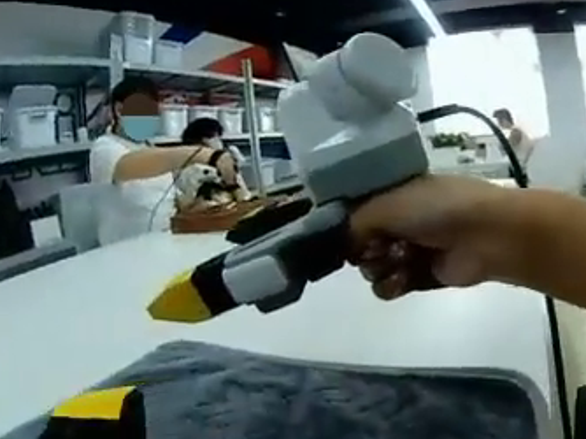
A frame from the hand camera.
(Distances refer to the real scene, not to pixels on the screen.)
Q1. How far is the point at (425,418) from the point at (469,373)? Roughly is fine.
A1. Close to 5cm.

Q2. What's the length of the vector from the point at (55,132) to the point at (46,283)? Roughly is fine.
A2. I get 169cm.

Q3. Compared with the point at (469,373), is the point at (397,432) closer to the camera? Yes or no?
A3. yes

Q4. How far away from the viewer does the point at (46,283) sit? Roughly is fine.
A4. Maybe 72cm.

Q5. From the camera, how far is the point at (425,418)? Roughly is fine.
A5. Somewhere near 19cm.

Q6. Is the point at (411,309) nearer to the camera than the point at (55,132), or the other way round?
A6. Looks like the point at (411,309).

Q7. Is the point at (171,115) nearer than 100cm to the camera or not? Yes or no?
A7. no

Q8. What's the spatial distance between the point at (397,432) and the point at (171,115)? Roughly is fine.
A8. It's about 317cm.

